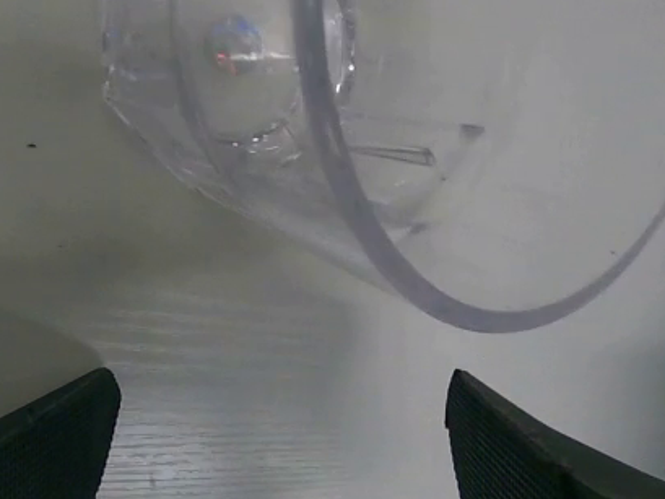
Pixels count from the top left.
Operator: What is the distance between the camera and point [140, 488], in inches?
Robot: about 6.1 inches
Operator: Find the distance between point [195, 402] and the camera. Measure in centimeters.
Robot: about 16.0 centimeters
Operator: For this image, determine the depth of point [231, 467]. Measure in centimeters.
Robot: about 17.0 centimeters
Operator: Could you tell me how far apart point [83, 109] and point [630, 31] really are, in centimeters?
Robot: about 19.6 centimeters
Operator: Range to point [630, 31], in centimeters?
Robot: about 23.9 centimeters
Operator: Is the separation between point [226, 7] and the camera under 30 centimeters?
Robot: yes
